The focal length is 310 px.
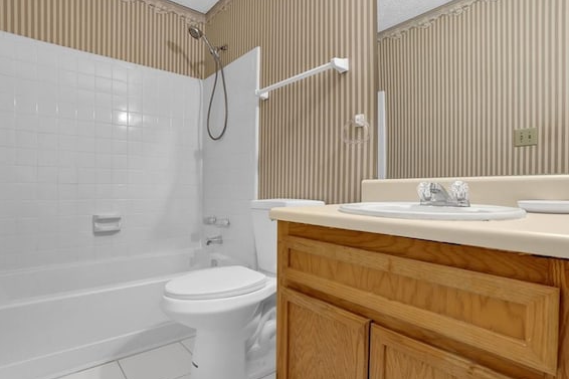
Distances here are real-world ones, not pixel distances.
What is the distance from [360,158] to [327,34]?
671mm

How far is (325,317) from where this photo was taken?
0.85 m

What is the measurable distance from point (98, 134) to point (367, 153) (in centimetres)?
177

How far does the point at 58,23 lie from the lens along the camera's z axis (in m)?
1.96

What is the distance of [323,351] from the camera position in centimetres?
85

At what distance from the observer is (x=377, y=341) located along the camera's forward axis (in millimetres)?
727

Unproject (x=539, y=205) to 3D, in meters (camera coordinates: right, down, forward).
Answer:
(0.68, 0.04, 0.87)

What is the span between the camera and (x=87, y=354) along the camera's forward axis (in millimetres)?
1489

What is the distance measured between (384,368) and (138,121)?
2.21m

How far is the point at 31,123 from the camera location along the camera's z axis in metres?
1.86

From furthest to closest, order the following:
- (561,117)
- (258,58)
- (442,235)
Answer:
(258,58) > (561,117) > (442,235)

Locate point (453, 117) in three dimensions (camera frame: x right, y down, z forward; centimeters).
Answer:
(60, -26, 115)

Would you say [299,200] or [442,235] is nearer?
[442,235]

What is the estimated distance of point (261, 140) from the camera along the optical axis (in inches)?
79.2

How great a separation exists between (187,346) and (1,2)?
2262 millimetres

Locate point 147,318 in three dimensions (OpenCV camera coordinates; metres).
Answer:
(-0.77, 0.72, 1.71)

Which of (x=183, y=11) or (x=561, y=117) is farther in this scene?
(x=183, y=11)

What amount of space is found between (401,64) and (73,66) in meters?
1.99

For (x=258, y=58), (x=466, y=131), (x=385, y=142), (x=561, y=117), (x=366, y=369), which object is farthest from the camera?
(x=258, y=58)

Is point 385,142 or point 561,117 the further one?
point 385,142

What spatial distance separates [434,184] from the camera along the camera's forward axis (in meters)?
0.90

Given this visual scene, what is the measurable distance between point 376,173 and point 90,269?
1.89m

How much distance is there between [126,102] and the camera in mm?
2212
